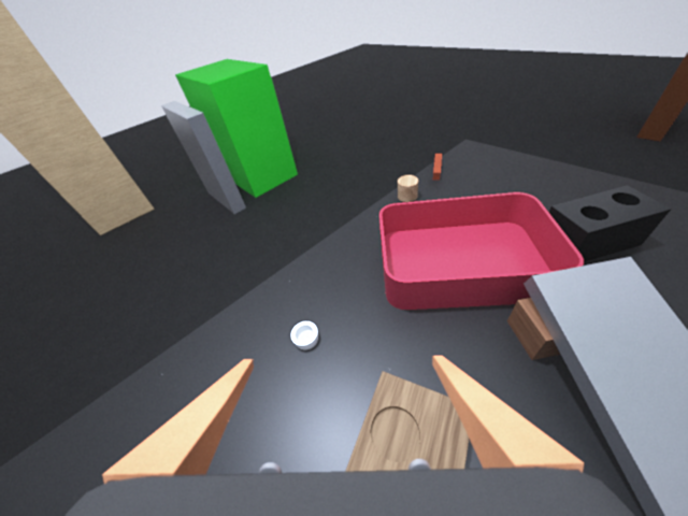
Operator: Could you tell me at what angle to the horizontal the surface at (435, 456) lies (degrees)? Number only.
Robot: 0
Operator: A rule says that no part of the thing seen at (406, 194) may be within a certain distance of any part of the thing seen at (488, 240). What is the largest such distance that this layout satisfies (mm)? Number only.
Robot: 82
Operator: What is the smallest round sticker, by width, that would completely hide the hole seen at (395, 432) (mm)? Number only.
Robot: 46
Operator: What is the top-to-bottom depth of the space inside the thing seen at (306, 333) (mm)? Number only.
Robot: 13
